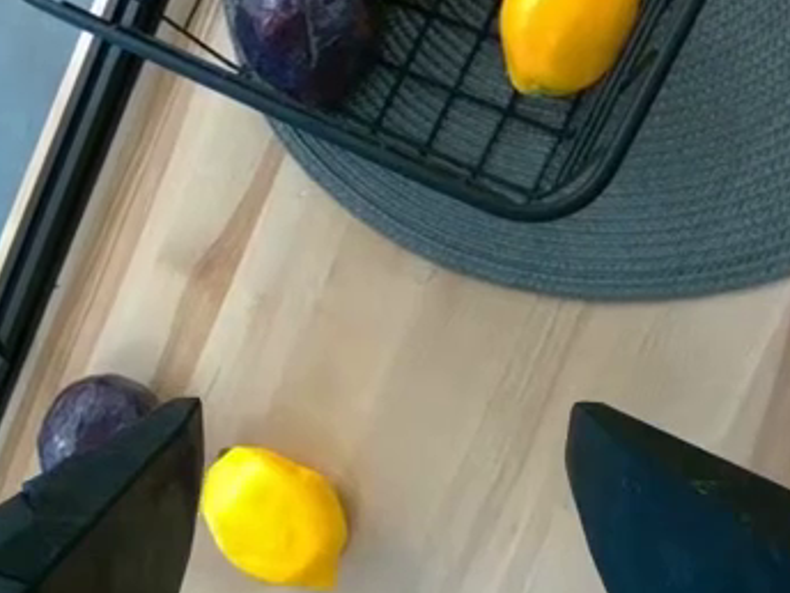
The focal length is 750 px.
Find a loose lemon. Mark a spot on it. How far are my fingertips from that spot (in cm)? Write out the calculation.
Where the fingertips would meet: at (402, 438), depth ≈ 11.0 cm
Loose lemon: at (272, 518), depth ≈ 30.5 cm
Ahead = object depth - fingertip depth = 30.5 - 11.0 = 19.5 cm
Right of the fingertips ≈ -3.5 cm
Down from the fingertips ≈ 6.7 cm
Straight-line distance = √(ahead² + right² + down²) = √(19.5² + (-3.5)² + 6.7²) = 20.9 cm
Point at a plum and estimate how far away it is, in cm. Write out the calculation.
Position in the image: (93, 417)
Opposite edges: (37, 439), (144, 385)
Span in the image = √((144 - 37)² + (439 - 385)²) = 120 px
Actual span ≈ 5.2 cm
Depth = focal length × actual span / span in the image = 750 × 5.2 / 120 = 32.5 cm
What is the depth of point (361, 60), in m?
0.313
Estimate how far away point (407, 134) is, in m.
0.337
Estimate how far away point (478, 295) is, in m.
0.324
